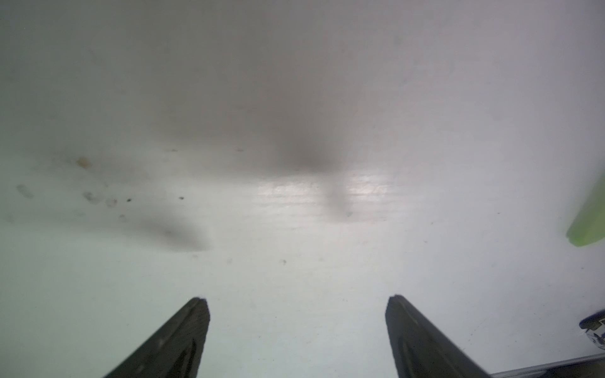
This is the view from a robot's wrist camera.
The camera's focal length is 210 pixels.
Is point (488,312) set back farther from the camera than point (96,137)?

Yes.

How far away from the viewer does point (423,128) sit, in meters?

0.090 meters.

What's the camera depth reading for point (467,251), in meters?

0.138 meters.

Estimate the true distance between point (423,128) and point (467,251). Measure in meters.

0.097 meters.

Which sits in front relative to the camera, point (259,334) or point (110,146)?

Point (110,146).

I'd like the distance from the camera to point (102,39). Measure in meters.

0.063 meters.

